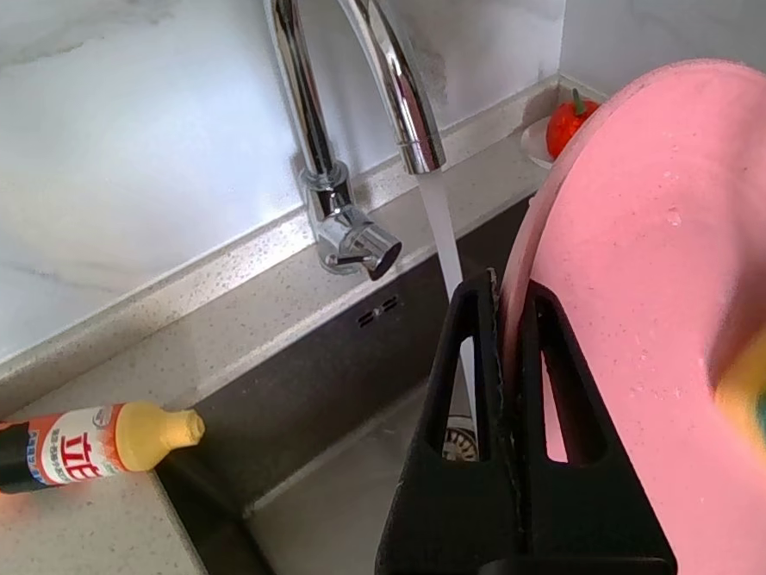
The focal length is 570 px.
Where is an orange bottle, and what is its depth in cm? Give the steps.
Position in the image: (80, 445)
Edge pixels: (39, 417), (50, 485)
Apparent span = sqrt((50 - 39)**2 + (485 - 417)**2) = 69 px
True span ~ 4.9 cm
Depth = focal length * true span / apparent span = 570 * 4.9 / 69 = 40.5 cm
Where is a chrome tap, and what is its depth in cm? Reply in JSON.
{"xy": [336, 212], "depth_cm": 47.5}
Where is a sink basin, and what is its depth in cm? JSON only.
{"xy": [283, 485], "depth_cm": 61.7}
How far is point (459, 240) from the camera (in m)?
0.55
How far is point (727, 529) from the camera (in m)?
0.19
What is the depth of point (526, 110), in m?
0.61
